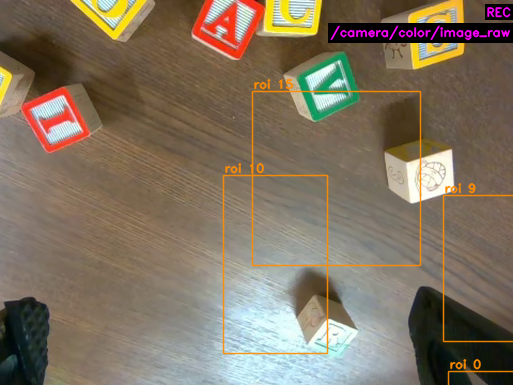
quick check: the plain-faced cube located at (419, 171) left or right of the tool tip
right
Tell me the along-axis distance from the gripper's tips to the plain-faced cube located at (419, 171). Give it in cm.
about 13.5 centimetres
